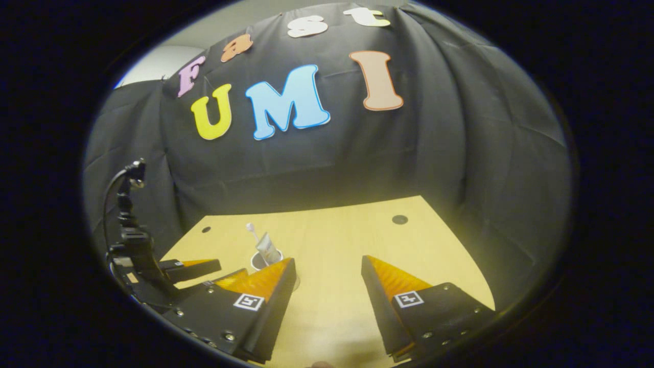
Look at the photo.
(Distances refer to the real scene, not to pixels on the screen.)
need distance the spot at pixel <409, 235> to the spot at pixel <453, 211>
38.0 centimeters
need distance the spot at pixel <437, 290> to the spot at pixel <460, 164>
68.2 centimeters
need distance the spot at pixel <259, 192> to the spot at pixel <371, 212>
53.3 centimeters
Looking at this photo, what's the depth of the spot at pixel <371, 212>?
58.3 centimeters
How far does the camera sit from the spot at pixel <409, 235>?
42.5 centimeters
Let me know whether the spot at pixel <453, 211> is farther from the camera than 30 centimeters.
Yes
